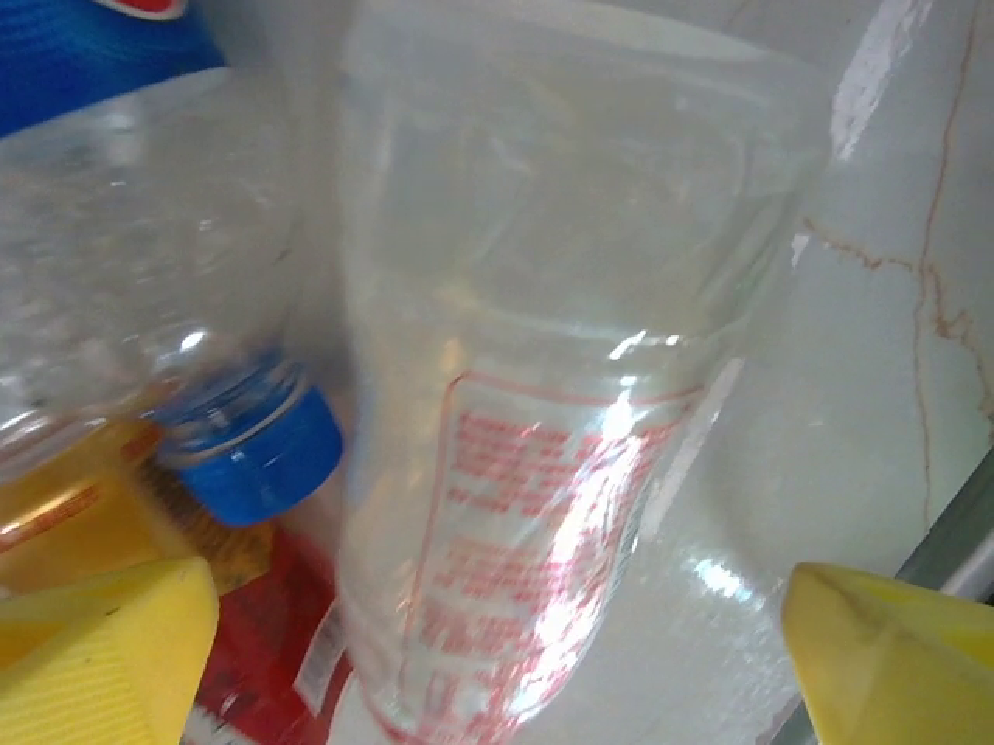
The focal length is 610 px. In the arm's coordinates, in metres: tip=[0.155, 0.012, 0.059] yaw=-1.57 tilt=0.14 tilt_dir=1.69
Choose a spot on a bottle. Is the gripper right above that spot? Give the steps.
Bottle: at (152, 270)
Spot straight below the gripper: (502, 590)
Gap right in the picture ≈ -0.051 m
Gap up in the picture ≈ 0.046 m
Picture right, in the arm's axes = (cos(yaw), sin(yaw)) = (cos(-1.57), sin(-1.57)) = (0.001, -1.000)
Picture up, in the arm's axes = (-sin(yaw), cos(yaw)) = (1.000, 0.001)
Move = gap right · picture right + gap up · picture up = -0.051 · (0.001, -1.000) + 0.046 · (1.000, 0.001) = (0.046, 0.051) m
New position = tip + move = (0.155, 0.012) + (0.046, 0.051) = (0.201, 0.063) m
Distance to move = √(0.046² + 0.051²) = 0.069 m
Lined up (within 0.02 m)? 0.069 ≥ 0.02, so no
